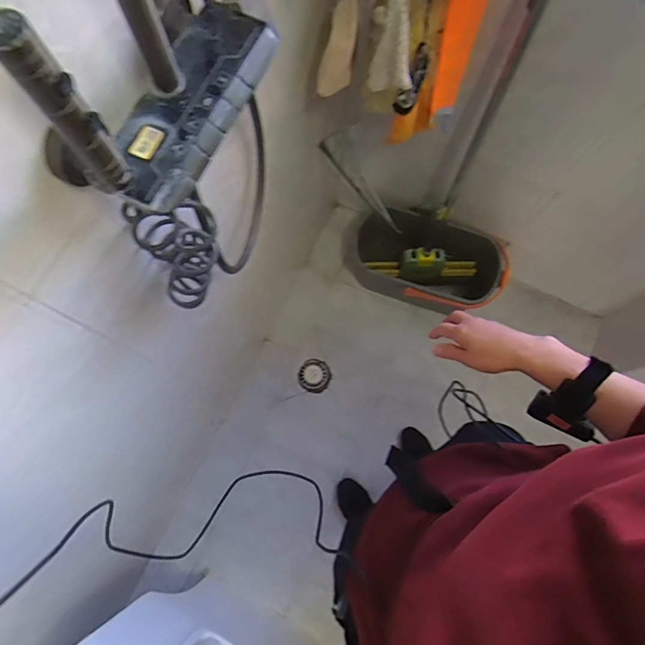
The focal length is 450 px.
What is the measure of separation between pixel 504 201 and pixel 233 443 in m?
1.148

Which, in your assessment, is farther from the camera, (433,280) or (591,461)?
(433,280)

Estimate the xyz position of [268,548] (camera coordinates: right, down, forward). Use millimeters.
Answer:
(-168, 695, 1400)

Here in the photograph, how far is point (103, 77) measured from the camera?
1.301 feet

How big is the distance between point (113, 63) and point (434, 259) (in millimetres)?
1237

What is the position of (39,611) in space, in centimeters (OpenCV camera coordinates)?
(-51.9, 53.0, 83.4)

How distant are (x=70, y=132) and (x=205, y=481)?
3.894 feet

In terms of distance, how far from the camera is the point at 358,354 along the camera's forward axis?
1.613m

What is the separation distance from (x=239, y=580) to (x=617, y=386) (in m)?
1.290

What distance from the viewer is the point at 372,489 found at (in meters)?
1.387

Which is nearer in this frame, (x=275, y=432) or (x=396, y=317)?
(x=275, y=432)

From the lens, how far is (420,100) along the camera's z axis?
928 millimetres

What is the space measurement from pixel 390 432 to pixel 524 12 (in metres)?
1.119

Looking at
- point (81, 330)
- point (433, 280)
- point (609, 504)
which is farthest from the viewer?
point (433, 280)

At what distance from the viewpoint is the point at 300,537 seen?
54.61 inches

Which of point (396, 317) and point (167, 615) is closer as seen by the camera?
point (167, 615)

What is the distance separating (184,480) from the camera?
128.0 centimetres

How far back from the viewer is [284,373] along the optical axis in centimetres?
157.3

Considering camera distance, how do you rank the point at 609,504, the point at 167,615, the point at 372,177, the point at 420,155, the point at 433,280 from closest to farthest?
the point at 609,504 < the point at 167,615 < the point at 420,155 < the point at 372,177 < the point at 433,280

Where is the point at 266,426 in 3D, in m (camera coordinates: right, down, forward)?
(-0.175, 0.323, 1.417)

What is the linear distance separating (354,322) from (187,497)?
0.777 meters

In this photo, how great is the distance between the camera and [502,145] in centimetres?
120.6

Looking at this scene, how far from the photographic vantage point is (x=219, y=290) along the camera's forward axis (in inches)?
58.71
